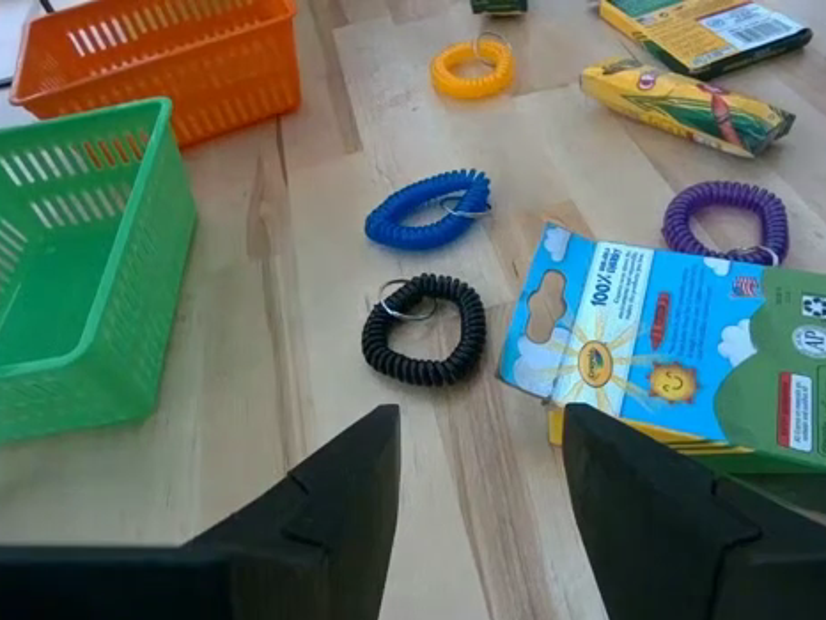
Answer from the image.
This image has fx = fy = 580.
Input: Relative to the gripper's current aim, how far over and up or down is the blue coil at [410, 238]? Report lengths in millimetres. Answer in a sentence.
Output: Shift it 20 mm left and 4 mm up.
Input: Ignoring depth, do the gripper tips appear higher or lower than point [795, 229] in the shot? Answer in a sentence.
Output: The gripper tips are lower in the shot.
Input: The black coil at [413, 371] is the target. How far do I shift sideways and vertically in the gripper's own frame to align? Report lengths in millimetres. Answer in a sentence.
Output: To center the black coil at [413, 371] on the tool axis, the gripper moves 17 mm left and 33 mm down.
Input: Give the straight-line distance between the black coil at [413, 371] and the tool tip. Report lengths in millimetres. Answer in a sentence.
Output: The fingertips are 102 mm from the black coil at [413, 371].
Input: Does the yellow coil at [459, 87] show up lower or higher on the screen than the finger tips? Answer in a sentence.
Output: In the image, the yellow coil at [459, 87] appears higher than the finger tips.
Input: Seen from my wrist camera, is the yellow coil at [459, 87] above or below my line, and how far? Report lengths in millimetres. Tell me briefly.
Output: Should be 71 mm up.
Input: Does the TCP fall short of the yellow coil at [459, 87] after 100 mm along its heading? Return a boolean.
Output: true
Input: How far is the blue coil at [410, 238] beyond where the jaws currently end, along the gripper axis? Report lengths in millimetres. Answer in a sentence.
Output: The blue coil at [410, 238] is 155 mm ahead.
